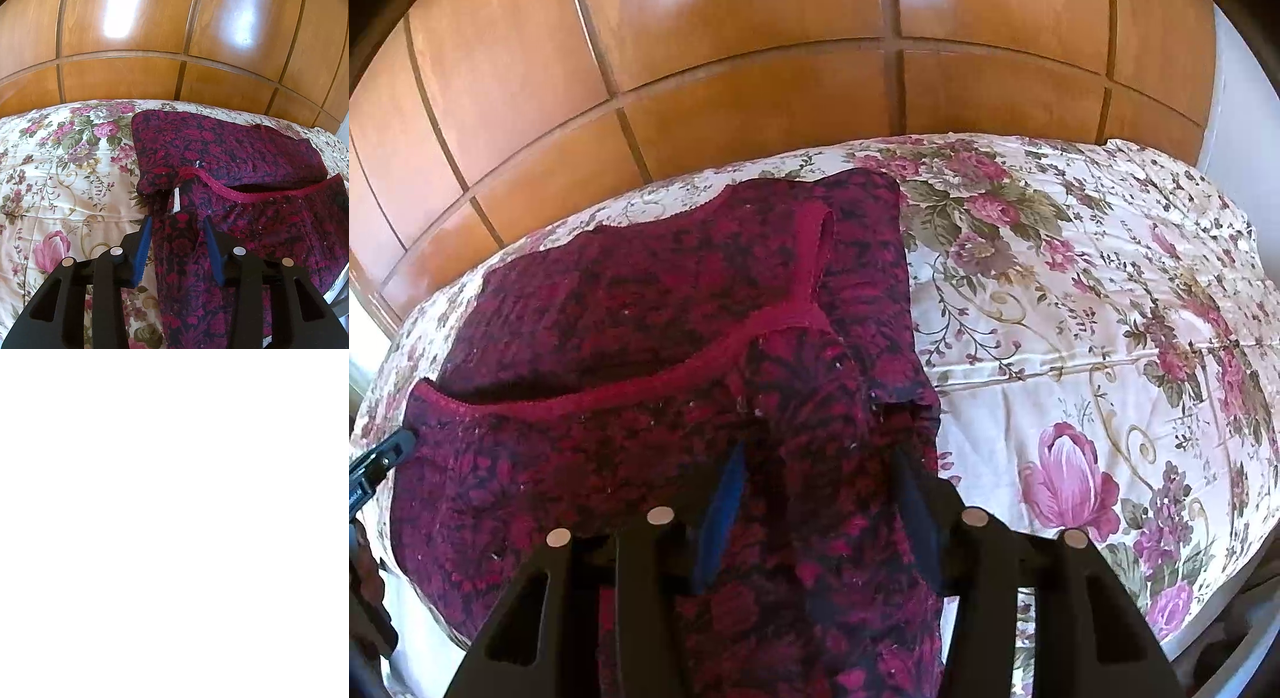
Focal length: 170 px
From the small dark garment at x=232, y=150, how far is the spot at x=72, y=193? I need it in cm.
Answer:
23
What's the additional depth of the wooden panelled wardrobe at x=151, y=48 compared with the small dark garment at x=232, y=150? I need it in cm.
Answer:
17
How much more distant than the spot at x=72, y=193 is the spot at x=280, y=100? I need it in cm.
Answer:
36
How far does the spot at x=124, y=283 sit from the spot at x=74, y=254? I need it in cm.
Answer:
12
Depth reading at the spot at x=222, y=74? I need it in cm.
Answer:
47
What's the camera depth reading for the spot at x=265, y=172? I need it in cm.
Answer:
20
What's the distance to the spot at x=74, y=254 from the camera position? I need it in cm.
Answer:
14
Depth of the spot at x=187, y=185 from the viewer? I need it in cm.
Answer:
15
